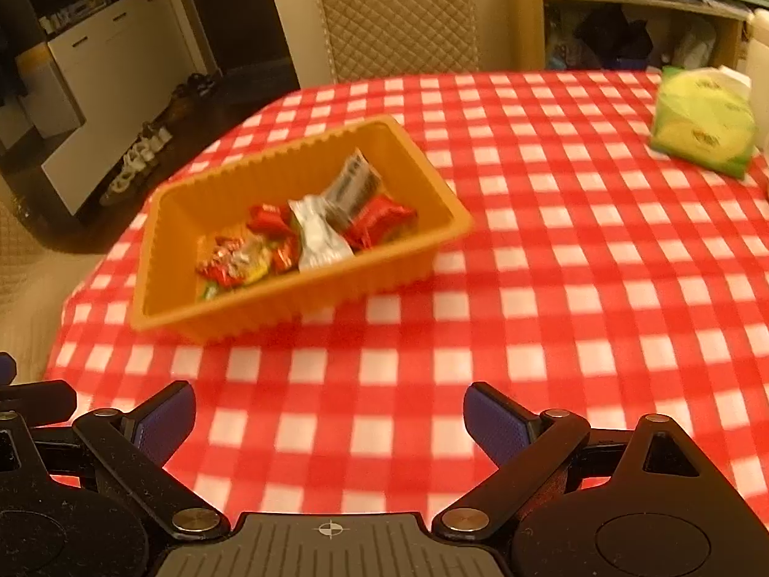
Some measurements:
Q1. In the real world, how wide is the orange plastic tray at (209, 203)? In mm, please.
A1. My estimate is 274 millimeters.

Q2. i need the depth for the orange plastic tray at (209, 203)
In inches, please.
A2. Roughly 19.3 inches.

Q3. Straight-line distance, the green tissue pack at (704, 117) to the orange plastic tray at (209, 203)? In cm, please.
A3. Around 57.3 centimeters.

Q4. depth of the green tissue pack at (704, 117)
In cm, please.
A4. Looks like 36.3 centimeters.

